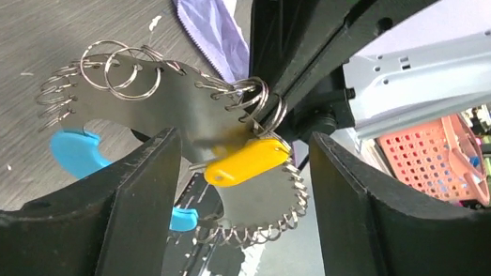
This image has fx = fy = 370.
For a vector drawn from the sky-blue fob to the yellow-tagged key located at [247, 161] in image coordinates, does its horizontal component point left or right?
right
If the image is rotated 180 degrees, which side of the yellow-tagged key located at [247, 161] does the sky-blue fob end up on: left or right?
right
